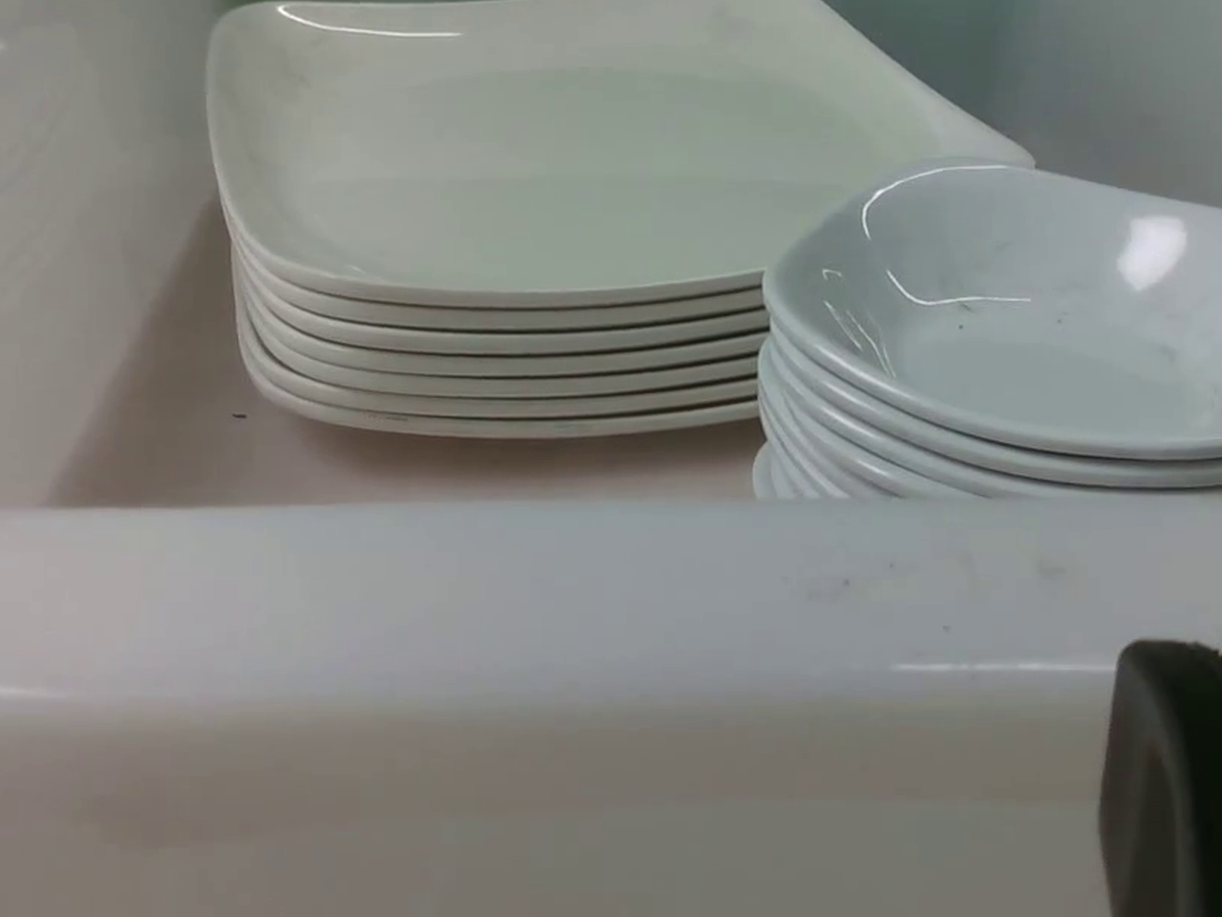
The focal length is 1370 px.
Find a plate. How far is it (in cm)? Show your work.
Position in the image: (560, 152)
Edge pixels: (216, 169), (974, 117)
Apparent size = √((974 - 216)² + (169 - 117)²) = 760 px
Actual size ≈ 24.3 cm
Distance = focal length × actual size / apparent size = 1370 × 24.3 / 760 = 43.8 cm
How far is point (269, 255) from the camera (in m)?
0.37
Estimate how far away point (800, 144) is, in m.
0.48
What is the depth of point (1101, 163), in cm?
50.3
